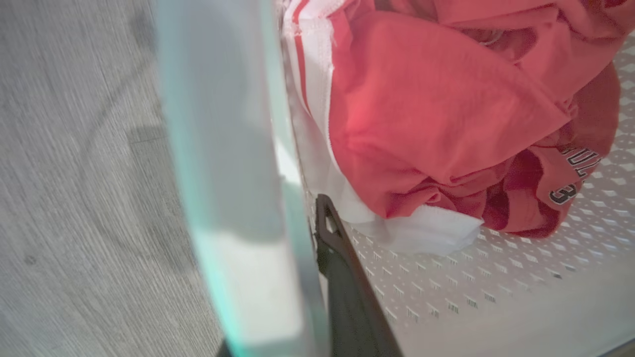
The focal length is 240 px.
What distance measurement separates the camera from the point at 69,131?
0.606 ft

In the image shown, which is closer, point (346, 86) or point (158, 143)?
point (346, 86)

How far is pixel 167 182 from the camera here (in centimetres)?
21.3

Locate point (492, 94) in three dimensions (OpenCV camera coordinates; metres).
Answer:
(0.101, -0.044, 0.138)

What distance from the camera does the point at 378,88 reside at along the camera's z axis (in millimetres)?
131

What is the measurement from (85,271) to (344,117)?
0.943ft

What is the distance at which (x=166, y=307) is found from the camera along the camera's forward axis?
0.257 metres

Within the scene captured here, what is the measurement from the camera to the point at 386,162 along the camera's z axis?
15.2 cm

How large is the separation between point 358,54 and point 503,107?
9.2 cm

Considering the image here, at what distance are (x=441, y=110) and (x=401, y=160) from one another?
0.121ft

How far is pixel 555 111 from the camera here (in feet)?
0.448

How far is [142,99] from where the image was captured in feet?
0.614

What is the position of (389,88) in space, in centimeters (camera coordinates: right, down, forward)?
(4.0, -4.6, 13.3)

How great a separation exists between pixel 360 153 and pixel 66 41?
224 millimetres

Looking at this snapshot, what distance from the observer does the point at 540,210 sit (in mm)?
188

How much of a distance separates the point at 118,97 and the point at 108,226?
0.119 meters

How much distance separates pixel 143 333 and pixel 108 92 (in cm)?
25.9

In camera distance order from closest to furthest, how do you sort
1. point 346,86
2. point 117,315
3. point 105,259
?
point 346,86, point 105,259, point 117,315

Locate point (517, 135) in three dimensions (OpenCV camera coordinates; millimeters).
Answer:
(122, -22, 145)

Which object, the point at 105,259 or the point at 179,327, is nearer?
the point at 105,259

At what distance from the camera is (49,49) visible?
0.164m

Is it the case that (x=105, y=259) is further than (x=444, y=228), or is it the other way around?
(x=105, y=259)

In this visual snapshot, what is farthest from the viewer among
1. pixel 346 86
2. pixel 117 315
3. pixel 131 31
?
pixel 117 315
